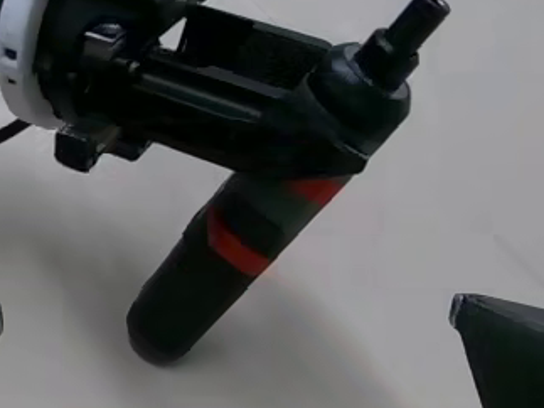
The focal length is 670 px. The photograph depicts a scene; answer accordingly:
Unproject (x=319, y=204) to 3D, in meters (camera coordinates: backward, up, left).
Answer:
(-0.221, -0.001, -0.015)

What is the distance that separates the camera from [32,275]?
0.291 meters

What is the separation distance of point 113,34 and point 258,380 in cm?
16.2

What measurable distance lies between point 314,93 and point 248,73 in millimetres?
39

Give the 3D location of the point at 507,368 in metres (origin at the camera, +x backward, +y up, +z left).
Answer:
(-0.092, -0.022, -0.031)

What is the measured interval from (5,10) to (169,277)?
4.42 inches

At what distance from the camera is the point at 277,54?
223 mm

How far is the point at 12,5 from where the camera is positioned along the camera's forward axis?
0.197m

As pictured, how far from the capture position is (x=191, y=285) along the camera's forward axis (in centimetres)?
24.9

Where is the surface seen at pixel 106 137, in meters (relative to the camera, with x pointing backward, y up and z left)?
(-0.205, 0.021, 0.051)

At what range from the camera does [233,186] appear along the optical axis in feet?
0.747

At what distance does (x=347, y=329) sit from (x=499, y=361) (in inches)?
9.10

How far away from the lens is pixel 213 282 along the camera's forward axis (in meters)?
0.245

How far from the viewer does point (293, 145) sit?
0.642 feet

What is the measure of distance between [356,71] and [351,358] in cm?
16.0

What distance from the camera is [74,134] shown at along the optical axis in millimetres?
196

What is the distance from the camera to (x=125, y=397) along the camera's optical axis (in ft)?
0.868

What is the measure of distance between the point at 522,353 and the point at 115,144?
15.9 centimetres
